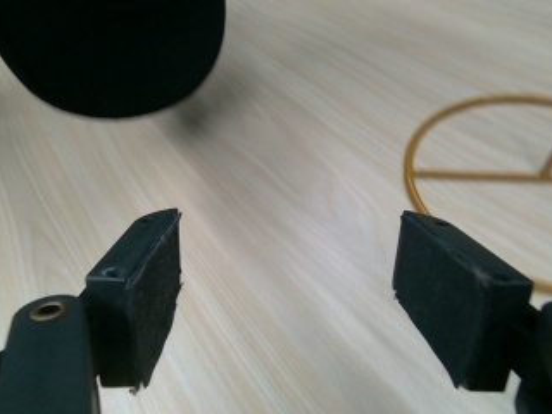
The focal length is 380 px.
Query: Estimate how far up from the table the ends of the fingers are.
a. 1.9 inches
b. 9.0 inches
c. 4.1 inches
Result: c.
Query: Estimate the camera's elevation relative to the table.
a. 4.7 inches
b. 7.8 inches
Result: b.
